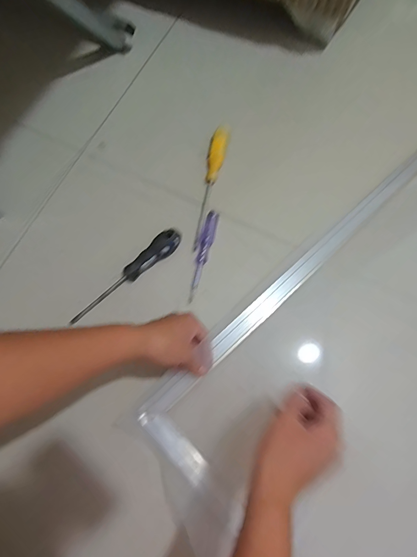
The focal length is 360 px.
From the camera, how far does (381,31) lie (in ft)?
2.417

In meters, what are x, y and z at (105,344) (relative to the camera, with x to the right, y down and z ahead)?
(-0.101, 0.064, 0.351)

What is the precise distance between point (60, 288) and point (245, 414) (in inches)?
14.60

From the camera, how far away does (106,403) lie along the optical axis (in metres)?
0.504

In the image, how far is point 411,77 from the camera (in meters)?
0.761

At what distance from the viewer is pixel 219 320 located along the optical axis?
1.810ft

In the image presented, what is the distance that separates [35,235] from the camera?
0.604m

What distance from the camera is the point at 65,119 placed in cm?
65.1

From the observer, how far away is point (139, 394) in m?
0.506

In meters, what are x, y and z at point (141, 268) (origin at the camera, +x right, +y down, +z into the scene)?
(-0.102, -0.015, 0.552)

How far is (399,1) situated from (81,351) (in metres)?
0.903

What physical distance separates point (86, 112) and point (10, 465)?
58.2cm

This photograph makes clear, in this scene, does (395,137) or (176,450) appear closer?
(176,450)

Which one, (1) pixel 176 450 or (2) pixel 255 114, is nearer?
(1) pixel 176 450

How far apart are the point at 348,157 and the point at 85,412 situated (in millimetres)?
696

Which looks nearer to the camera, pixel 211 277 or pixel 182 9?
pixel 211 277

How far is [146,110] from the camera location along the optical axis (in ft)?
2.229

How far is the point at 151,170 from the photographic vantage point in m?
0.660

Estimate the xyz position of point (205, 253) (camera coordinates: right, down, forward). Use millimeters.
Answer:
(-5, -40, 563)

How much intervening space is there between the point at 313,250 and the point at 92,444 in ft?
1.401

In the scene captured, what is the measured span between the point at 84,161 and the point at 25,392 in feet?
1.517

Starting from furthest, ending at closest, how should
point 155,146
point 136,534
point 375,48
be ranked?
point 375,48, point 155,146, point 136,534

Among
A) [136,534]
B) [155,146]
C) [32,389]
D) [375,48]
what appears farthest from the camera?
[375,48]
